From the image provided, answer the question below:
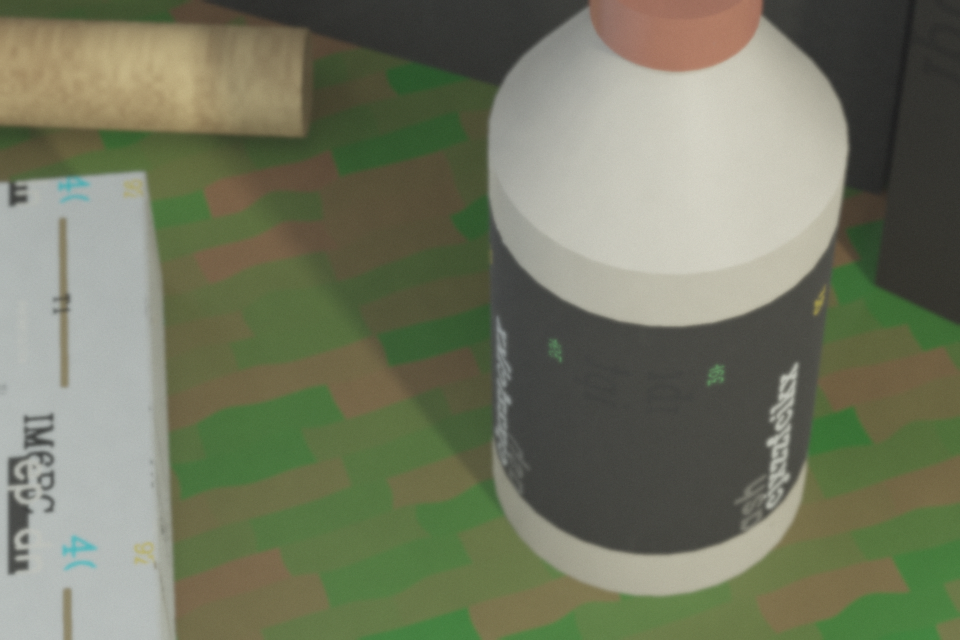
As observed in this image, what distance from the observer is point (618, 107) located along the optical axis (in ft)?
1.71

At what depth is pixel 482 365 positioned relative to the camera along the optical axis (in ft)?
2.13

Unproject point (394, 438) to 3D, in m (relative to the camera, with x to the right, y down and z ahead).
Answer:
(-0.018, 0.025, 0.637)

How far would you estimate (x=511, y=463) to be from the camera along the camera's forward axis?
60.6 cm

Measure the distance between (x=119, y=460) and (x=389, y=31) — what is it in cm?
15.5

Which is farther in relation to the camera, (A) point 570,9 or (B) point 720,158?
(A) point 570,9

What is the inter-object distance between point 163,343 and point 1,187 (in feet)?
0.16

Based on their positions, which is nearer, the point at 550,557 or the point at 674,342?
the point at 674,342

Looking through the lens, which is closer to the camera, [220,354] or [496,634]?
[496,634]

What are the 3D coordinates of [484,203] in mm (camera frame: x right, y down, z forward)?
(1, -26, 677)

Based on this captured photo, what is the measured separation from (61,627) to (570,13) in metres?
0.19

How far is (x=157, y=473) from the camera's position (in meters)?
0.59

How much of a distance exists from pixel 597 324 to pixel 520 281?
0.02 meters

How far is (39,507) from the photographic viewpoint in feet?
1.90

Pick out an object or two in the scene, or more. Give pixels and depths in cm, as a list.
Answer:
- bottle (659,289): 53.2 cm

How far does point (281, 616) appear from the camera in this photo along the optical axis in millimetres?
610

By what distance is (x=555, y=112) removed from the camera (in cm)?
53.1

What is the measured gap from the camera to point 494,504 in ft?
2.06
